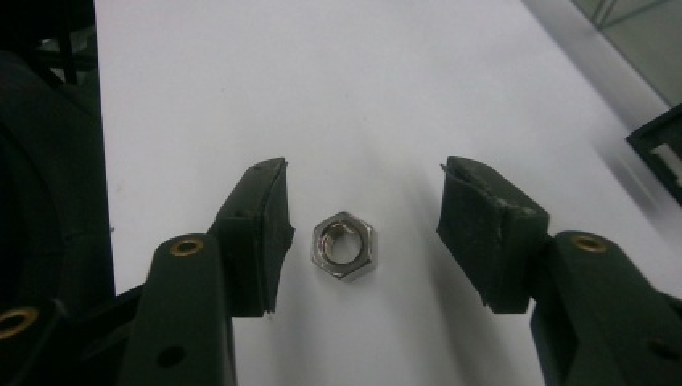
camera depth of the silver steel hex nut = 0.118 metres
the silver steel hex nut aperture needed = 0.020 metres
